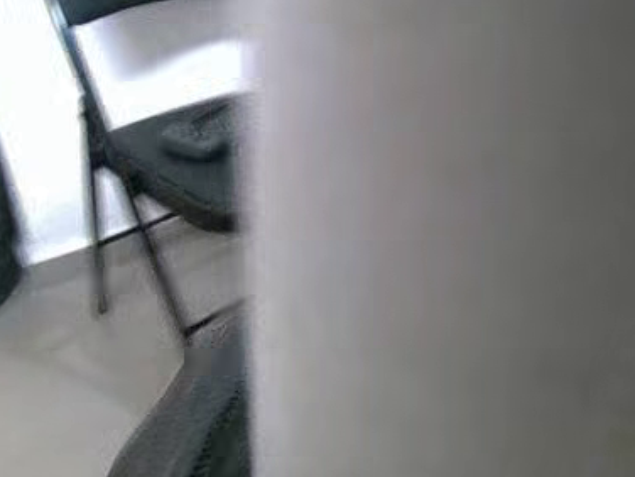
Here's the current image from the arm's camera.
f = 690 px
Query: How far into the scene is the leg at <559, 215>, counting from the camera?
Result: 42 millimetres
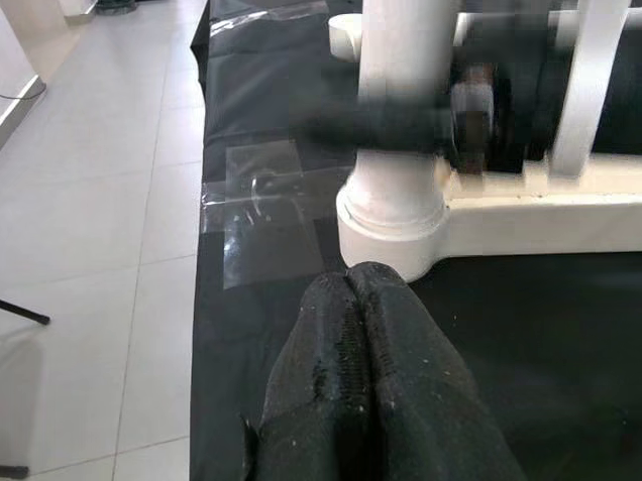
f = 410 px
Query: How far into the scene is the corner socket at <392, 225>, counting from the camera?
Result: 204 millimetres
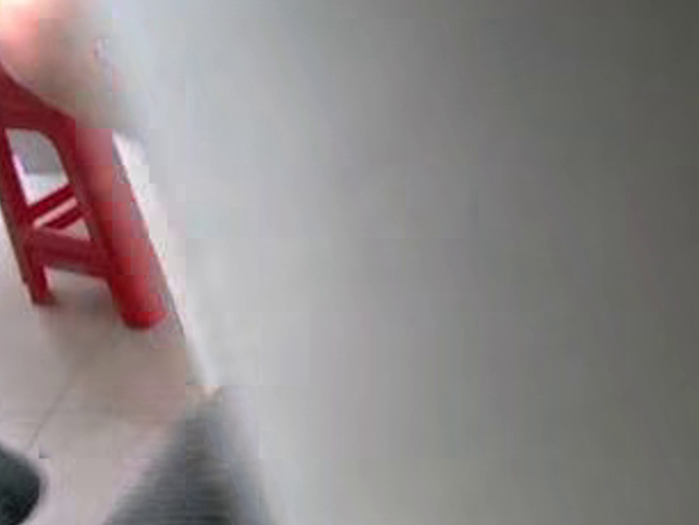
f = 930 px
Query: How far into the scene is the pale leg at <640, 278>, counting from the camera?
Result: 46 millimetres
